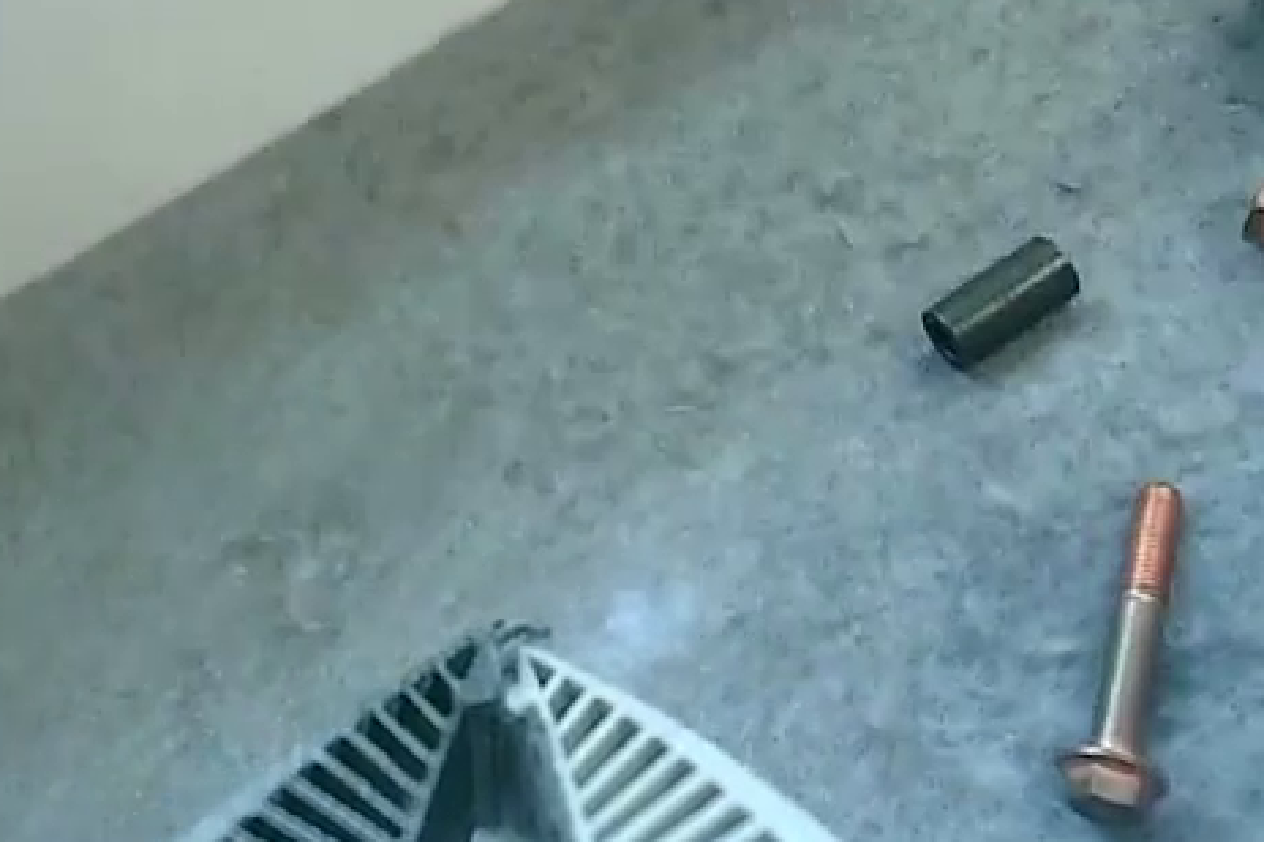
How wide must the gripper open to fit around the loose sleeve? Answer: around 18 mm
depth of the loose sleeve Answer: around 298 mm
